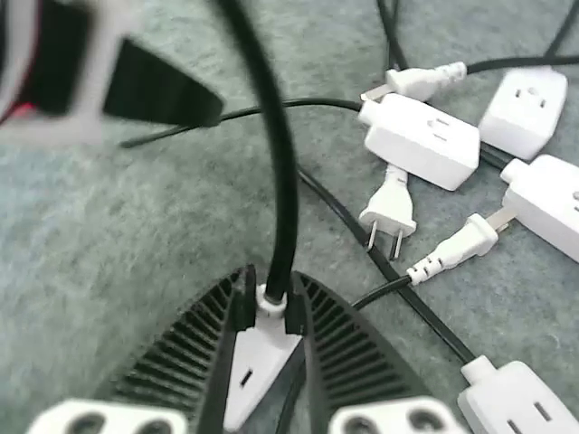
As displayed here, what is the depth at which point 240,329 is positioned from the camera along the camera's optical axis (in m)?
0.114

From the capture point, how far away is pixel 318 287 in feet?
0.398

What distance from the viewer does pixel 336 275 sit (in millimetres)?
187

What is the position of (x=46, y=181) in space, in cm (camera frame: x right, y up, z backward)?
(-12.9, 1.9, -20.9)

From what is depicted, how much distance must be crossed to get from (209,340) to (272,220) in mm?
106

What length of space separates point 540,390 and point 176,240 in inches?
6.41

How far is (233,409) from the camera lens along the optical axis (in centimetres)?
15.1

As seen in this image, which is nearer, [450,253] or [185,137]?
[450,253]

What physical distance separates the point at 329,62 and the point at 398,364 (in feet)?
0.623

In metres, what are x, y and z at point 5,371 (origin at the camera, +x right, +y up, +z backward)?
(-0.125, -0.065, -0.173)

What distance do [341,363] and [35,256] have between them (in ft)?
0.553

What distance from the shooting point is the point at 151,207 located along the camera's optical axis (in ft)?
0.663

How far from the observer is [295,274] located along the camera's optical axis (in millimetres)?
129

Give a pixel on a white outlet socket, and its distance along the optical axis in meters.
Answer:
(255, 347), 0.151 meters

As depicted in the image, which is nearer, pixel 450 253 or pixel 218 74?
pixel 450 253

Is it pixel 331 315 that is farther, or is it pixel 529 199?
pixel 529 199

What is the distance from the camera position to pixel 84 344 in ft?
0.580

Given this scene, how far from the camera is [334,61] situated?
0.773 ft
